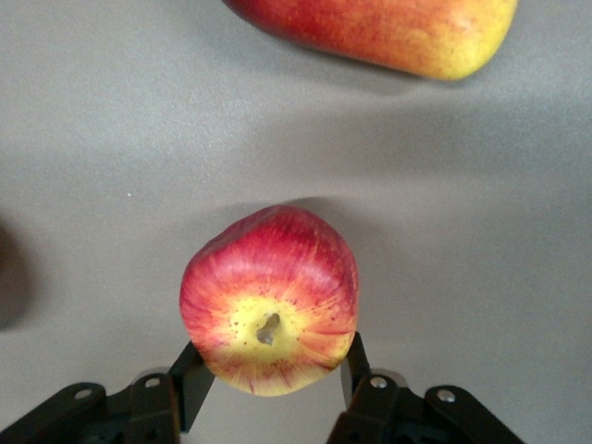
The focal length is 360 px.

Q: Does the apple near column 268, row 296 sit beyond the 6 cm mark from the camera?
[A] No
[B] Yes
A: B
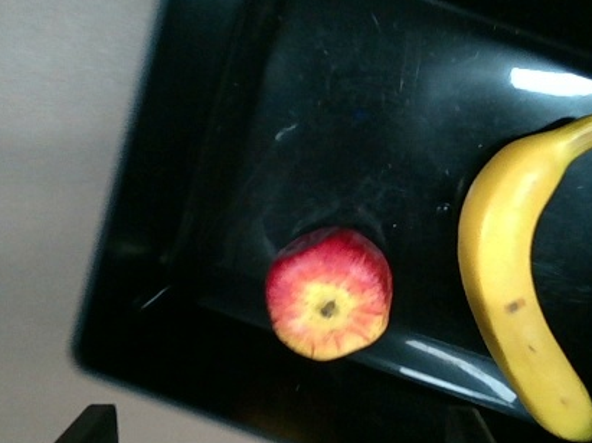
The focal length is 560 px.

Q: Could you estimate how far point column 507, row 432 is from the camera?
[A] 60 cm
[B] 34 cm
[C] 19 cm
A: B
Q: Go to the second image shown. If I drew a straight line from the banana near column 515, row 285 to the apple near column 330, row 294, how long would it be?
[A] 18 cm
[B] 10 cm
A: B
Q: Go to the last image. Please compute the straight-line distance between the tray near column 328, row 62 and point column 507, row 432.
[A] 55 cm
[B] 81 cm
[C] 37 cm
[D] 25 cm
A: D
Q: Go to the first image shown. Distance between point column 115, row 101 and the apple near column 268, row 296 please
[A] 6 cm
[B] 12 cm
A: B
